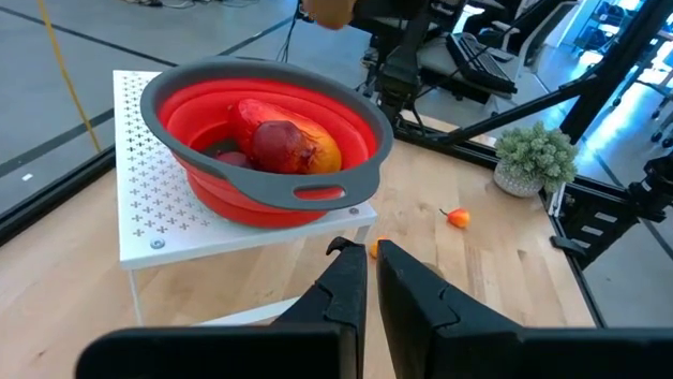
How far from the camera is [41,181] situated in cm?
157.5

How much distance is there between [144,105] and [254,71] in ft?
0.449

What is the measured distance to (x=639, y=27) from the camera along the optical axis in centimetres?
57.1

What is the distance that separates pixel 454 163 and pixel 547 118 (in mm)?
199

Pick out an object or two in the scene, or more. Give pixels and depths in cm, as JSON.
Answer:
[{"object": "bowl", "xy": [259, 156], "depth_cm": 27.8}]

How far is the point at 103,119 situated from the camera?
2.024 meters

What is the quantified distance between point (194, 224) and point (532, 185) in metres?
0.617

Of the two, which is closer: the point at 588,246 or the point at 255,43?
the point at 588,246

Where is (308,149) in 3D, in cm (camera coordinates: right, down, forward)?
(-2.4, -3.3, 29.1)

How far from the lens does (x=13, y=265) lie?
0.354 meters

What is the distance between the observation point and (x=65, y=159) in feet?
5.644

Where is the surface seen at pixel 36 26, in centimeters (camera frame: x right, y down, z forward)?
(-238.5, -129.8, 275.0)

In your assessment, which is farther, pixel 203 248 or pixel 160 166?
pixel 160 166

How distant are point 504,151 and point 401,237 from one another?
30.2cm

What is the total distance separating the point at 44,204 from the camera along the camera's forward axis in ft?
1.338

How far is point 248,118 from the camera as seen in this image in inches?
12.36

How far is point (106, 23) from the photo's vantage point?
3.122 m

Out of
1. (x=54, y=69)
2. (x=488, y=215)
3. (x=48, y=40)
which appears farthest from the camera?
(x=48, y=40)
